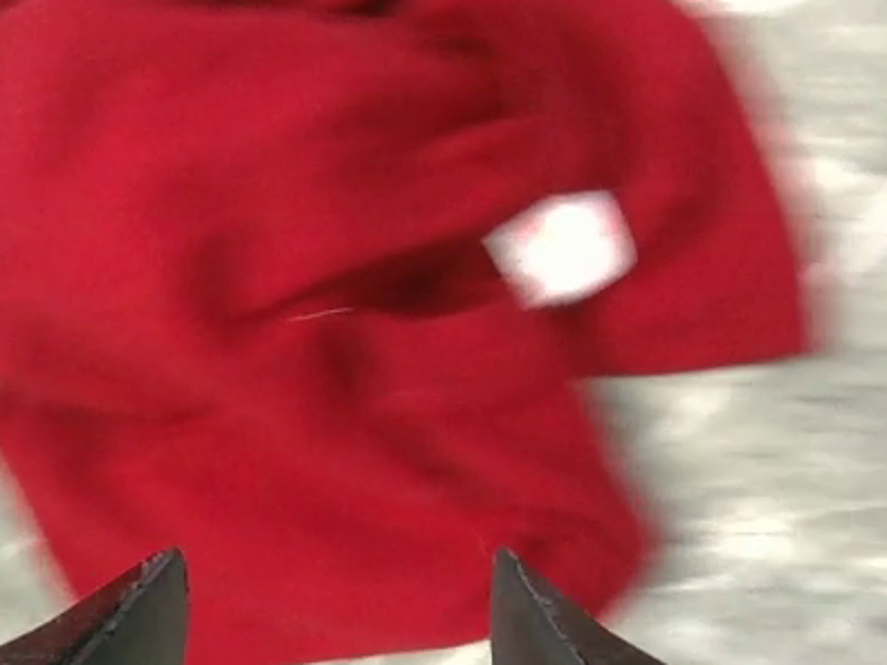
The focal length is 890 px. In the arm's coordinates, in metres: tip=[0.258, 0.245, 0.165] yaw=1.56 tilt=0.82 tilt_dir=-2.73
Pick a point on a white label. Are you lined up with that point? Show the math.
White label: at (564, 250)
Spot straight below the gripper: (501, 482)
Gap right in the image: about 0.011 m
Gap up in the image: about 0.062 m
Image right, in the arm's axes = (cos(yaw), sin(yaw)) = (cos(1.56), sin(1.56)) = (0.011, 1.000)
Image up, in the arm's axes = (-sin(yaw), cos(yaw)) = (-1.000, 0.011)
Move = gap right * image right + gap up * image up = 0.011 * (0.011, 1.000) + 0.062 * (-1.000, 0.011) = (-0.062, 0.012) m
New position = tip + move = (0.258, 0.245) + (-0.062, 0.012) = (0.196, 0.257) m
Distance to move = sqrt((-0.062)^2 + 0.012^2) = 0.063 m
Lined up (within 0.02 m)? 0.063 >= 0.02, so no
